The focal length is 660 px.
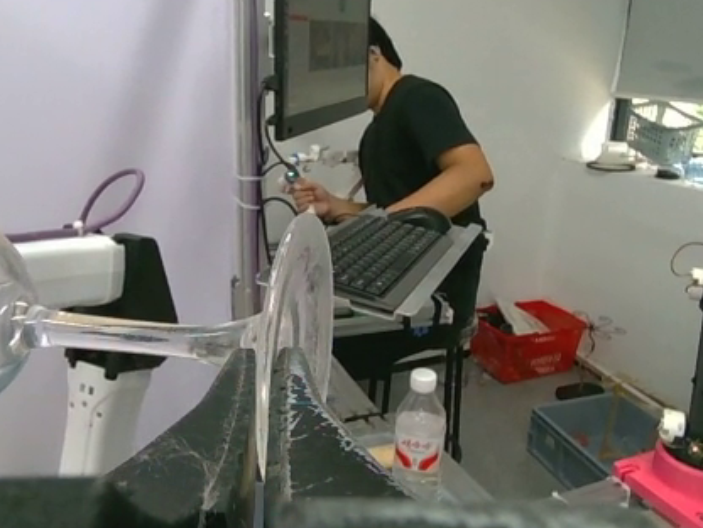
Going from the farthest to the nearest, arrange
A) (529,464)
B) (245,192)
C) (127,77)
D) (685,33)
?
1. (685,33)
2. (529,464)
3. (245,192)
4. (127,77)

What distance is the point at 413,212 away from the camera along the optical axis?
3.534 feet

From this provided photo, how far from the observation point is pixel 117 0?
0.730 meters

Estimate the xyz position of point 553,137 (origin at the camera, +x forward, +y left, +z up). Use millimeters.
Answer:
(3181, -955, 600)

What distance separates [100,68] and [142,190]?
154 millimetres

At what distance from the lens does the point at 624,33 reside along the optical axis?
3166mm

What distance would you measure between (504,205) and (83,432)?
2.825 metres

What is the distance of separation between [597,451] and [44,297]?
243.8cm

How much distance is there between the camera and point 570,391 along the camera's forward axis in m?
3.007

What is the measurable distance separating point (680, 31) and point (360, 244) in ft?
8.806

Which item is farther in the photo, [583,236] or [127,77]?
[583,236]

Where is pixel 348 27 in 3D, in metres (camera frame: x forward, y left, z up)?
(0.837, 0.004, 0.302)

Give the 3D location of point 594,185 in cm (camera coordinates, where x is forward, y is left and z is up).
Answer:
(313.1, -112.4, 36.7)

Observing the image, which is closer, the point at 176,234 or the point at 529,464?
the point at 176,234

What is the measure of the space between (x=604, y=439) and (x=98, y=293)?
95.72 inches

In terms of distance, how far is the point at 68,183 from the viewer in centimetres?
76.8

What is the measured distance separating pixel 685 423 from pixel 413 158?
0.833 metres

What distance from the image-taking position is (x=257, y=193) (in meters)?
0.839

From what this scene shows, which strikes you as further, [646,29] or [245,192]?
[646,29]

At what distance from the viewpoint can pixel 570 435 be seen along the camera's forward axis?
2.499 metres

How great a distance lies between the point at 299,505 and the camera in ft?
0.106

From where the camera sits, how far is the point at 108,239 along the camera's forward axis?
538 millimetres

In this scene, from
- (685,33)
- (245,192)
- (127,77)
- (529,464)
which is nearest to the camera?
(127,77)
